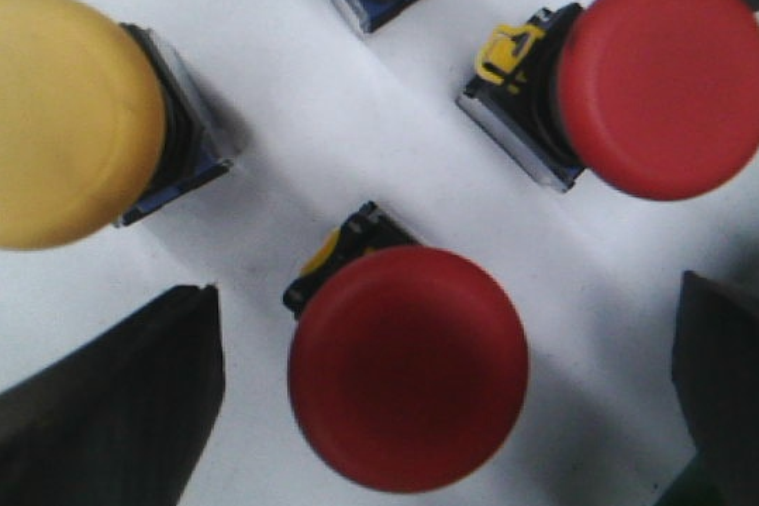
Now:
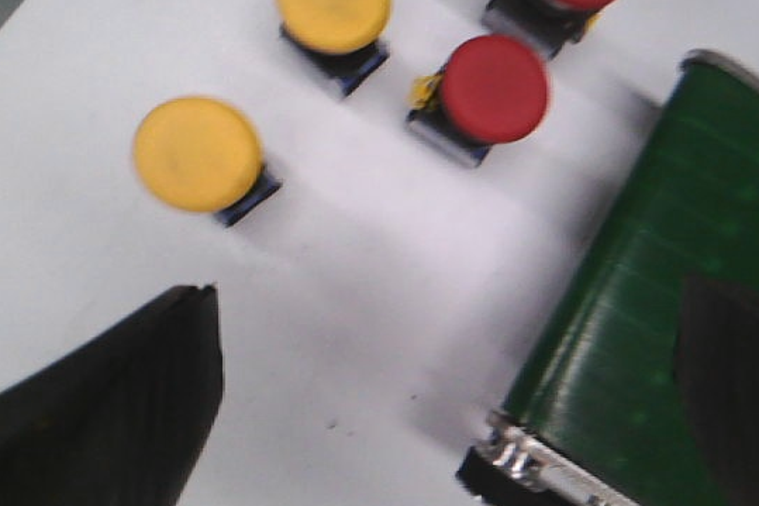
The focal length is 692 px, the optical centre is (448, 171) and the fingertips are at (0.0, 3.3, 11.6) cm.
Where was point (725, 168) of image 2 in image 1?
out of view
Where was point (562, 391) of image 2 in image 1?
out of view
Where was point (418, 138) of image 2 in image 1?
[473, 125]
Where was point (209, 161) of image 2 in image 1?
[39, 155]
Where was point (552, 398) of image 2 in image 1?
out of view
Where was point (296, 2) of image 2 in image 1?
out of view
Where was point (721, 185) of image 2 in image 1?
out of view
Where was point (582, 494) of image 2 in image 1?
out of view
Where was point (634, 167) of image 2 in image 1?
out of view
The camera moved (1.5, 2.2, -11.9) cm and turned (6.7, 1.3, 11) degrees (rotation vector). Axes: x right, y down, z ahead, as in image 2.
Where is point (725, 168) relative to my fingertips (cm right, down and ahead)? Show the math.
Same point in image 1: out of view, so can't triangulate
Estimated depth ~ 25.1 cm
Right of the camera = (x - centre x) * depth / focal length = (725 - 448) * 25.1 / 692 = 10.0 cm
Down from the camera = (y - centre y) * depth / focal length = (168 - 171) * 25.1 / 692 = -0.1 cm
Offset = (right, down, depth) - fingertips = (10.0, -0.1, 25.1) - (0.0, 3.3, 11.6) = (10.0, -3.4, 13.5) cm
Between the fingers? no
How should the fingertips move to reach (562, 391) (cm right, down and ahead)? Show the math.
Same point in image 1: out of view, so can't triangulate
Estimated depth ~ 23.1 cm
Right of the camera = (x - centre x) * depth / focal length = (562 - 448) * 23.1 / 692 = 3.8 cm
Down from the camera = (y - centre y) * depth / focal length = (391 - 171) * 23.1 / 692 = 7.3 cm
Offset = (right, down, depth) - fingertips = (3.8, 7.3, 23.1) - (0.0, 3.3, 11.6) = (3.8, 4.0, 11.5) cm
Between the fingers? no
